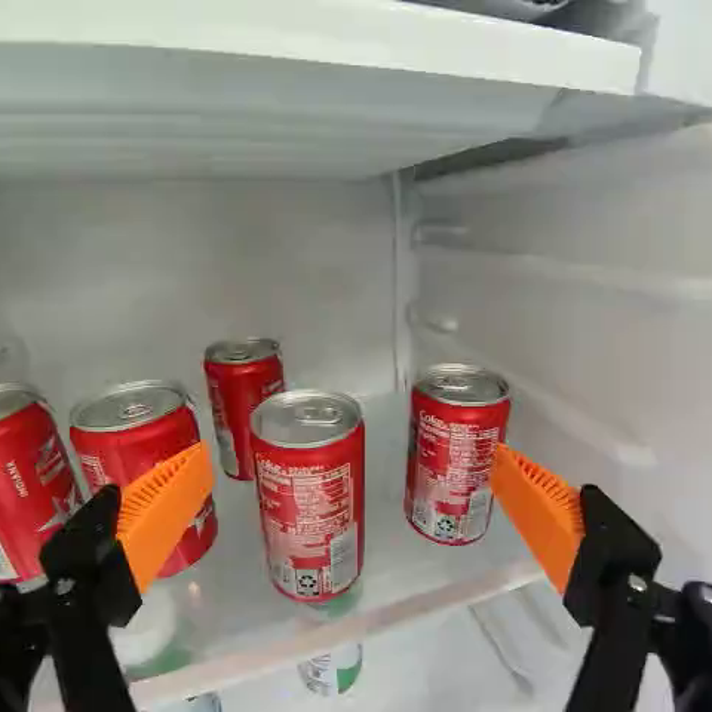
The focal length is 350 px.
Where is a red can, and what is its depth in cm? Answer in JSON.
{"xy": [459, 401], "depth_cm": 19.0}
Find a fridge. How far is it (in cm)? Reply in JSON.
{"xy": [393, 189], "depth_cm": 36.1}
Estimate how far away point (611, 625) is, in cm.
9.1
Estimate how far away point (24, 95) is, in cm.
9.7
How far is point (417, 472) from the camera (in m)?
0.217
